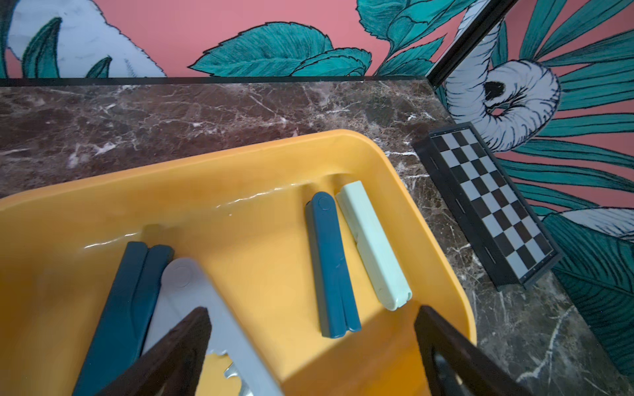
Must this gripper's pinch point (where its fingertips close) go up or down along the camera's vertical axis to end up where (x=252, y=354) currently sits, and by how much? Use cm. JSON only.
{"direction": "down", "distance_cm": 7.4}

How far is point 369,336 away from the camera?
0.241 metres

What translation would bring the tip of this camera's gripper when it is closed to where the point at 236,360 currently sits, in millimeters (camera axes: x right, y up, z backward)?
(-59, -76, -82)

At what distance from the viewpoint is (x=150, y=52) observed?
0.978 feet

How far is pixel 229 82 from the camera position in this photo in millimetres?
336

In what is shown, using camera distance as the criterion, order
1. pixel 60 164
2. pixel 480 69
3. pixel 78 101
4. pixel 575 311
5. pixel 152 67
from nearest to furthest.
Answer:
pixel 60 164, pixel 78 101, pixel 152 67, pixel 575 311, pixel 480 69

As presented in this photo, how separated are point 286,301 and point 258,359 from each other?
56 millimetres

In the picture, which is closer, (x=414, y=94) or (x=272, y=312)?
(x=272, y=312)

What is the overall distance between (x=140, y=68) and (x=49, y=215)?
0.237 m

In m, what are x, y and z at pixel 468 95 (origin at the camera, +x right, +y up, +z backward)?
(0.371, 0.212, -0.523)

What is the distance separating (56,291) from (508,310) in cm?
51.5

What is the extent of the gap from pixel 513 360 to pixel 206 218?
0.418m

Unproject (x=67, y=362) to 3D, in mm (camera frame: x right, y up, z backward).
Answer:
(-184, -121, -168)

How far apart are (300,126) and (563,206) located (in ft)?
1.666

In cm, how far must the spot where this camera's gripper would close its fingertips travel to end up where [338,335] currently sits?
13.6

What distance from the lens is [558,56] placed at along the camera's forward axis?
386mm

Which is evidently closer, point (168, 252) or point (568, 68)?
point (168, 252)

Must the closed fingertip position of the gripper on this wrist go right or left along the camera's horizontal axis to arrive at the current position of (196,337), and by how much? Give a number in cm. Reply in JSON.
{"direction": "left", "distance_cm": 4.4}

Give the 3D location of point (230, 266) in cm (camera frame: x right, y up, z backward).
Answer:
(-8.3, -7.2, -22.8)

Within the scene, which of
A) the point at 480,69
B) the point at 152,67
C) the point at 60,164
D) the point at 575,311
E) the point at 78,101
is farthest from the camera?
the point at 480,69

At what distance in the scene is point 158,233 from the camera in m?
0.221

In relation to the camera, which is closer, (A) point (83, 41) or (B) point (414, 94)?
(A) point (83, 41)

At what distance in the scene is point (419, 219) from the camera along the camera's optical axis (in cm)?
23.9

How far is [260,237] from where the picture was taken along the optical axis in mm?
249

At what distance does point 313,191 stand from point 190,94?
8.24 inches

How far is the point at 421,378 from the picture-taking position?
19.8 cm

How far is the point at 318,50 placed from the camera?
0.394 m
